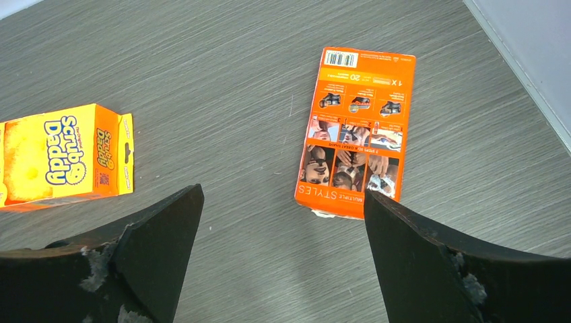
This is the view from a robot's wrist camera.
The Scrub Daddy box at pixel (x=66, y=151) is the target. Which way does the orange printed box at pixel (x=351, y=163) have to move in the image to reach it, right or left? left
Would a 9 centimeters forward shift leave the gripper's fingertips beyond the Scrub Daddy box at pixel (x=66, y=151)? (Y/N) N
